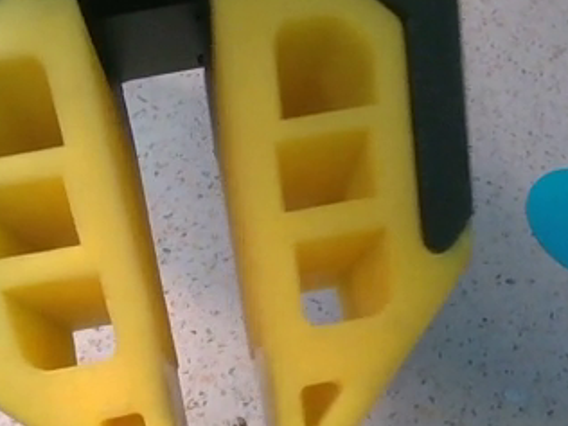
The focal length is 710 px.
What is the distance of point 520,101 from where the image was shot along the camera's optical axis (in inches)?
17.92

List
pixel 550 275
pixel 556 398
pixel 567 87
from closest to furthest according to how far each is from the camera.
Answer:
pixel 556 398, pixel 550 275, pixel 567 87

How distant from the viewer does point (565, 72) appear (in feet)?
1.57

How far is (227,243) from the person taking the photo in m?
0.36

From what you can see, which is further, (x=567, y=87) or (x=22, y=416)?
(x=567, y=87)

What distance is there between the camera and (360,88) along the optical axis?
8.3 centimetres

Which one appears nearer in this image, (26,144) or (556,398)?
(26,144)

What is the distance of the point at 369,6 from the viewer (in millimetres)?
79

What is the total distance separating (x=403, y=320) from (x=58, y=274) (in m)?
0.04

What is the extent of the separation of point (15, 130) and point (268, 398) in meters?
0.04

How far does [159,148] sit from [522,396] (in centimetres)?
22.6

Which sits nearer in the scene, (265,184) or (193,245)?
(265,184)

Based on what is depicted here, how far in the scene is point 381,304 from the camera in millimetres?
83

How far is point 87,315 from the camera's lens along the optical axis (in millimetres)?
86

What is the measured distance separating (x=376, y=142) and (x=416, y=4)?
0.050 feet

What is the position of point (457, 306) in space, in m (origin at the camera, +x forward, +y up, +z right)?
(0.360, -0.048, 0.088)

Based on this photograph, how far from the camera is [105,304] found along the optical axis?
8.4 centimetres

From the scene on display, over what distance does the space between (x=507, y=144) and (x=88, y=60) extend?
0.39m

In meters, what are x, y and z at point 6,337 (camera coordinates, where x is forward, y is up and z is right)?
(0.075, -0.014, -0.031)

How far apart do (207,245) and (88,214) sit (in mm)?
281

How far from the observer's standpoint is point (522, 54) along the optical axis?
1.576 ft

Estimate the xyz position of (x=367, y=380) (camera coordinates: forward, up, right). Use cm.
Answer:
(8.2, -2.0, 1.0)

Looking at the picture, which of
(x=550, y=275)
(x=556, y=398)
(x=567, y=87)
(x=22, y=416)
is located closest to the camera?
(x=22, y=416)
